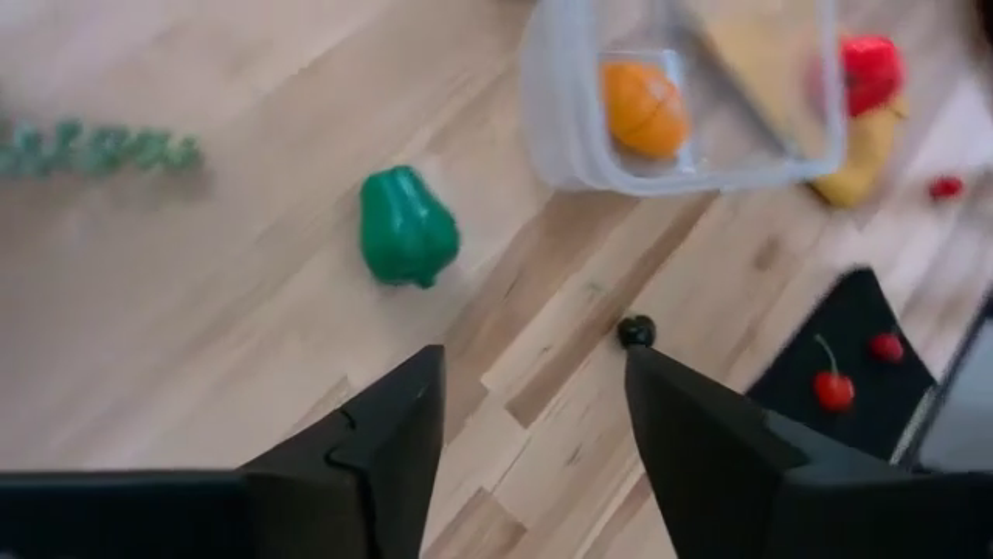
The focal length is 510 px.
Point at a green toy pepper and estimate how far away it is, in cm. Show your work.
Location: (408, 230)
Opposite edges: (410, 168), (410, 281)
Size in pixels = 281 - 168 = 113 px
Physical size: about 5.3 cm
Distance = focal length * physical size / size in pixels = 510 * 5.3 / 113 = 23.9 cm
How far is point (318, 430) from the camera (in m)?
0.067
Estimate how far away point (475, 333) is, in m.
0.286
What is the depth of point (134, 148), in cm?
21.5
